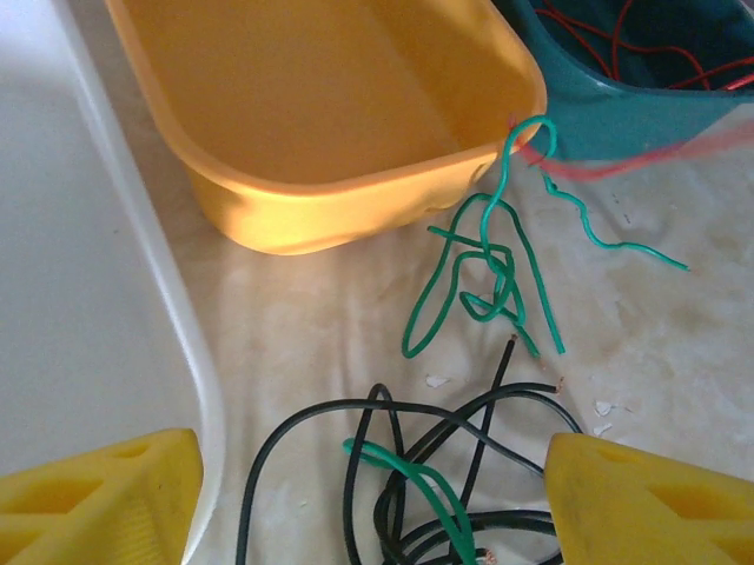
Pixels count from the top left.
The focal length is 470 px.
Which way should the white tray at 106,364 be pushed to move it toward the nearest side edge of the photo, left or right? Left.
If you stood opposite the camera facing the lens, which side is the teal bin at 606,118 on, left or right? Left.
